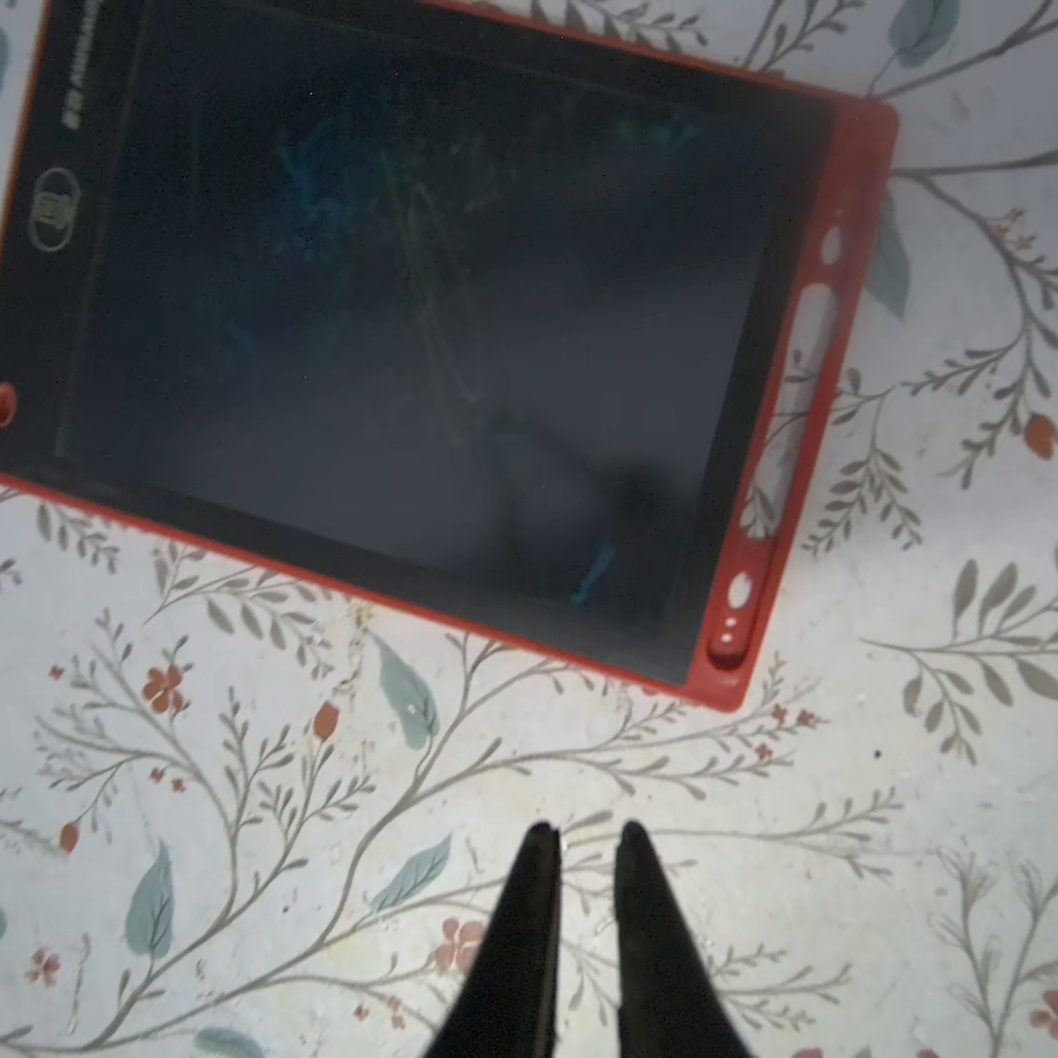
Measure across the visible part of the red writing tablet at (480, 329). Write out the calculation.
Actual span ≈ 22.6 cm
Endpoints: (1, 214), (829, 413)
Span in pixels = √((829 - 1)² + (413 - 214)²) = 852 px
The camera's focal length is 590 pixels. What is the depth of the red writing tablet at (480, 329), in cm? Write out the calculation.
Distance from the camera = focal length × actual span / span in pixels = 590 × 22.6 / 852 = 15.7 cm
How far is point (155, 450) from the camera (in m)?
0.160
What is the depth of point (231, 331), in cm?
15.7
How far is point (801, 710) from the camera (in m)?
0.152
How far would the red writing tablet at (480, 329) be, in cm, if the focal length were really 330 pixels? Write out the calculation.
Distance from the camera = focal length × actual span / span in pixels = 330 × 22.6 / 852 = 8.8 cm
